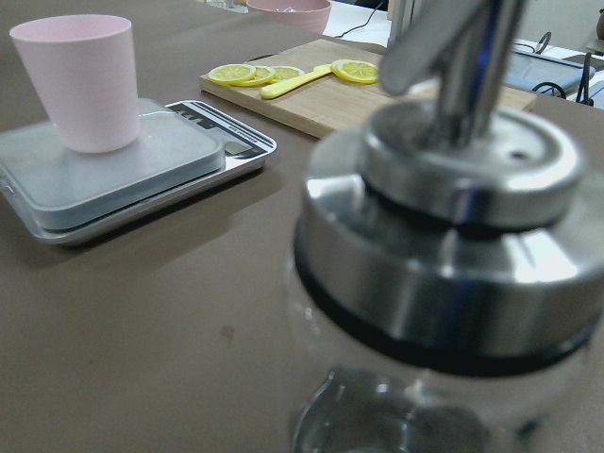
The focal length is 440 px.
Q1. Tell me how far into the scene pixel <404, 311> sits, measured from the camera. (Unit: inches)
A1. 4.8

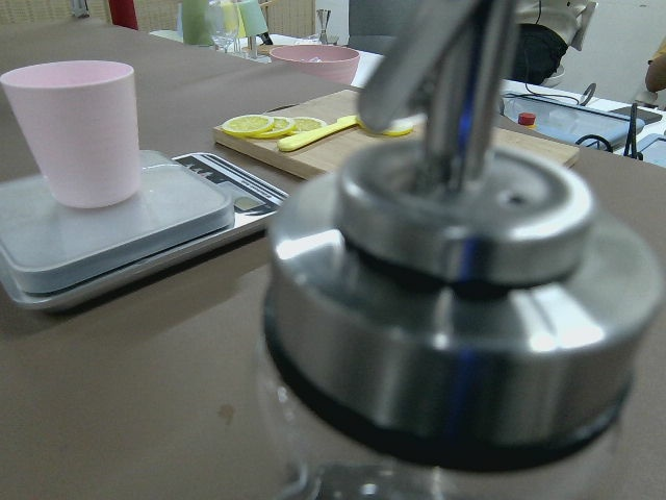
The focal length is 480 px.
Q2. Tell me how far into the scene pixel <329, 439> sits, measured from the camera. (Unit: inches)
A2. 8.9

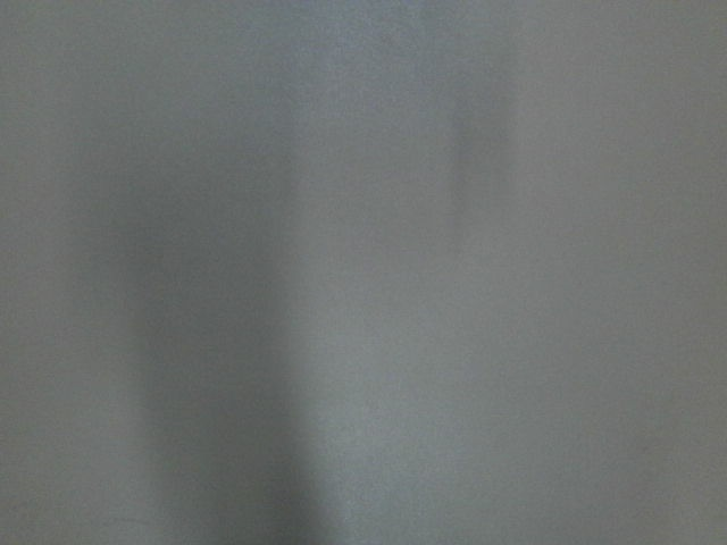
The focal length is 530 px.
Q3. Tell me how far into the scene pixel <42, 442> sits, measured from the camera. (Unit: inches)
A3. 12.7

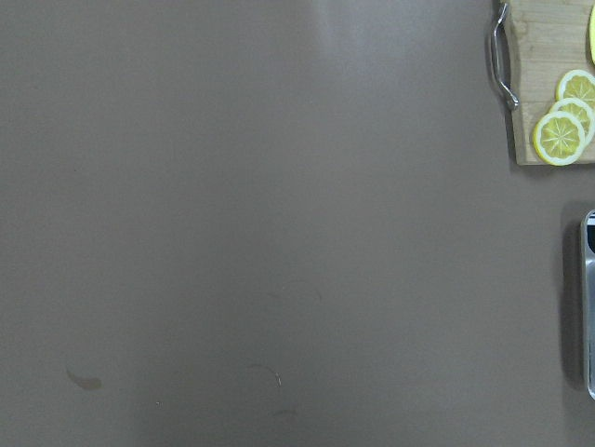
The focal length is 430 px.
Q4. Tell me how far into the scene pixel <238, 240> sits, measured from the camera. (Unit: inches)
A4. 16.1

